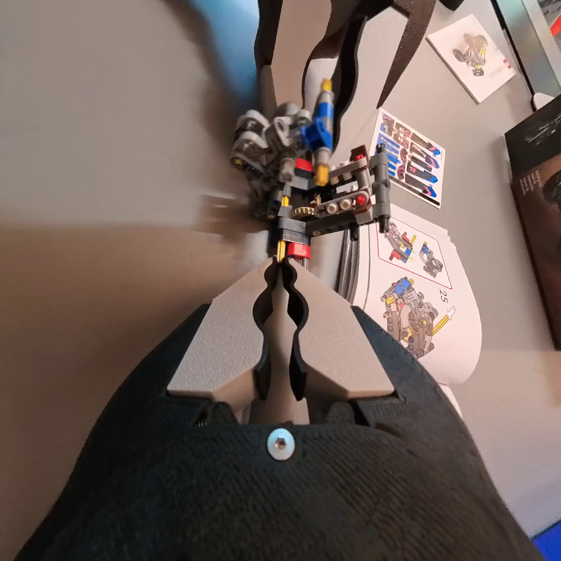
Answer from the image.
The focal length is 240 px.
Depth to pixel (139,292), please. 13 cm
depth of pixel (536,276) 25 cm
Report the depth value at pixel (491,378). 19 cm
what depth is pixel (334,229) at 14 cm
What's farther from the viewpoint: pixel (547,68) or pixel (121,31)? Pixel (547,68)
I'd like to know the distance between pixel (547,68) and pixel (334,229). 58 cm
